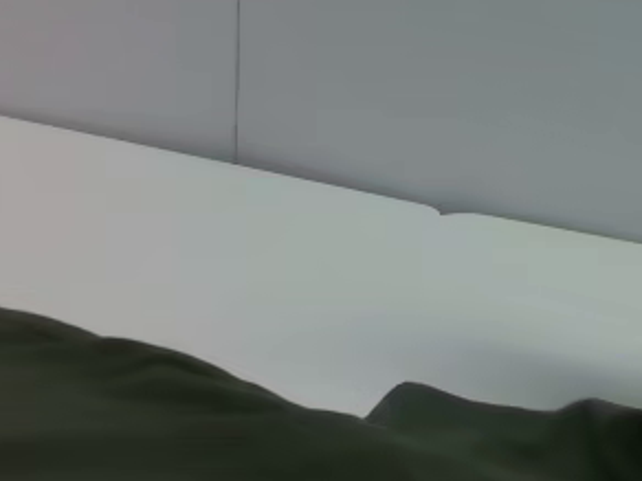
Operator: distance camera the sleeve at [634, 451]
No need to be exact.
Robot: The camera is 56cm from the sleeve at [634, 451].
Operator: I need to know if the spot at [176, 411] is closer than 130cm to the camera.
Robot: Yes.
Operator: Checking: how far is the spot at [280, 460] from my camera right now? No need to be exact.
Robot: 55cm from the camera.
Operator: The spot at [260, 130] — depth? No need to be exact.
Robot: It's about 102cm away.
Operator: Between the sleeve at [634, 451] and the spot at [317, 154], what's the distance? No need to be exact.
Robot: They're about 48cm apart.
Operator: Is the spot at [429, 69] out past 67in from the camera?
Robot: No.
